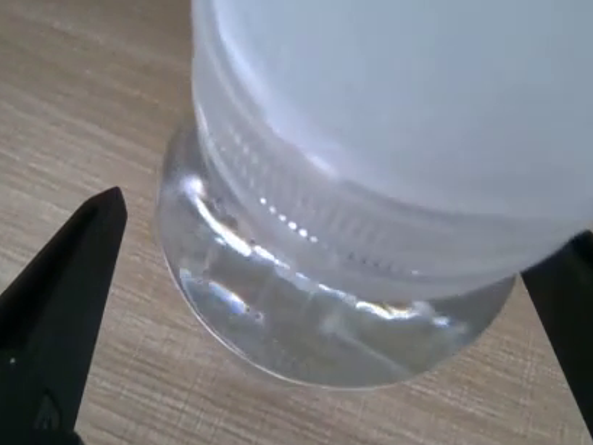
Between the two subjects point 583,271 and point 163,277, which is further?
point 163,277

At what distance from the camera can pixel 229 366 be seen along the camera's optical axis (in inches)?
8.32

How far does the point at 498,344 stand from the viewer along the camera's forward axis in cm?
22.9

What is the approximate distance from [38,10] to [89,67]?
49 mm

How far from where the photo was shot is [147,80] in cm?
25.0

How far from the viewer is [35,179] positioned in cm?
22.6

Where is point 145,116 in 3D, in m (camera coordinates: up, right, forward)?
(0.055, -0.079, 0.243)

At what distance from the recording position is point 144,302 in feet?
0.703

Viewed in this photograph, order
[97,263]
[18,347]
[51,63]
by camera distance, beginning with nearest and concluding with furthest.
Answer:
[18,347] → [97,263] → [51,63]

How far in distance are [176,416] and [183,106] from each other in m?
0.153

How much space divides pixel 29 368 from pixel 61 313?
1.4cm

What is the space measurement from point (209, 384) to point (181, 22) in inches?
7.70

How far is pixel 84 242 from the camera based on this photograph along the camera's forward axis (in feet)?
0.314

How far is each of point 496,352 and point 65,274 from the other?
204mm

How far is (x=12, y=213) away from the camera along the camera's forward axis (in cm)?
21.9

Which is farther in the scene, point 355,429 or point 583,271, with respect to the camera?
point 355,429

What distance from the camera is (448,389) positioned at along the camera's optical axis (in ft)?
0.720

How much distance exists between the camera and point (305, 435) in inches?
8.10

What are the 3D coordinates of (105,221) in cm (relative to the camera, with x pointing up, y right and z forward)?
(0.0, -4.4, 10.6)

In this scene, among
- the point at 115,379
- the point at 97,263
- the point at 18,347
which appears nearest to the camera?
the point at 18,347

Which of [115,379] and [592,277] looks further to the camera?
[115,379]

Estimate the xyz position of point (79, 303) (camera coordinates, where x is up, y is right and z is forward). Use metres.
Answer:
(-0.016, -0.043, 0.092)
